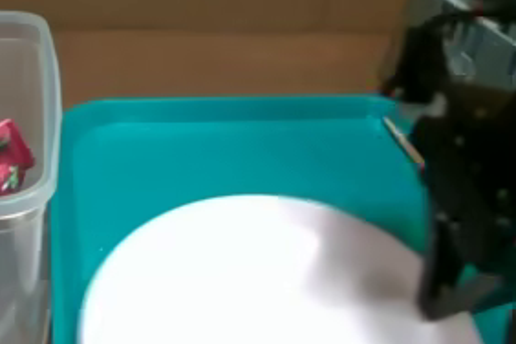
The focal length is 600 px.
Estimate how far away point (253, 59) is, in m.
0.59
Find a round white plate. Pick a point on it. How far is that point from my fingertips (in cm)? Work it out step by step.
Where the fingertips would meet: pixel (215, 324), depth ≈ 9.5 cm
Round white plate: pixel (258, 339), depth ≈ 28.9 cm
Ahead = object depth − fingertip depth = 28.9 − 9.5 = 19.4 cm
Right of the fingertips ≈ 1.9 cm
Down from the fingertips ≈ 7.6 cm
Total distance = √(ahead² + right² + down²) = √(19.4² + 1.9² + 7.6²) = 20.9 cm
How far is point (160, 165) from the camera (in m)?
0.41
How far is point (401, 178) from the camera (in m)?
0.43
